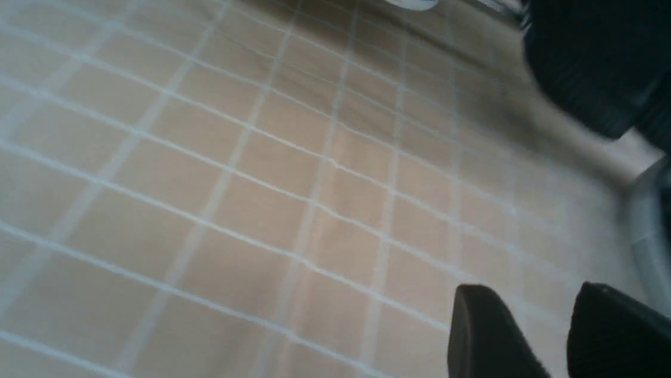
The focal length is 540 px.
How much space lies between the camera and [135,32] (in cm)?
31.6

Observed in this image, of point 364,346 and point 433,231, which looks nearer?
point 364,346

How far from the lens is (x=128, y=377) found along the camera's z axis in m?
0.183

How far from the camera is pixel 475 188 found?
14.60 inches

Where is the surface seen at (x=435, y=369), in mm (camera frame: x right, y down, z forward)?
(47, 86, 256)

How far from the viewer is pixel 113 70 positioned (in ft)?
0.938

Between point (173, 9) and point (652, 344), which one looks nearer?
point (652, 344)

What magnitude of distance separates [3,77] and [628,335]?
269 millimetres

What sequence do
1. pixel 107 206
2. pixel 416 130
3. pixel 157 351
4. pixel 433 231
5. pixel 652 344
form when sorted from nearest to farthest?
pixel 652 344 < pixel 157 351 < pixel 107 206 < pixel 433 231 < pixel 416 130

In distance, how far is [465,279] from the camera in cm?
30.8

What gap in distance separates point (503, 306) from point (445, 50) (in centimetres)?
42.4

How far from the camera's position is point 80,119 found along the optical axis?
9.92 inches

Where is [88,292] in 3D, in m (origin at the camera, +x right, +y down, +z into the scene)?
(-0.090, 0.038, 0.196)

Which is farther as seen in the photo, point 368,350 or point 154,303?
point 368,350

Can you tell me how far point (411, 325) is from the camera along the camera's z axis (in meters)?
0.265

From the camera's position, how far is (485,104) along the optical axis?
1.509 feet

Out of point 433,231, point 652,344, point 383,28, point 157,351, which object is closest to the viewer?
point 652,344

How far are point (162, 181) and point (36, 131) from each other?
0.188 feet

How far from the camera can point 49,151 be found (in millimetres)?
231

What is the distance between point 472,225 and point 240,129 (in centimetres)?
15.6

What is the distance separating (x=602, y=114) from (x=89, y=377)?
316mm

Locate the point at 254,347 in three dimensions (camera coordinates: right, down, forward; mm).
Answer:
(-32, 63, 214)

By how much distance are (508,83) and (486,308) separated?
1.468ft
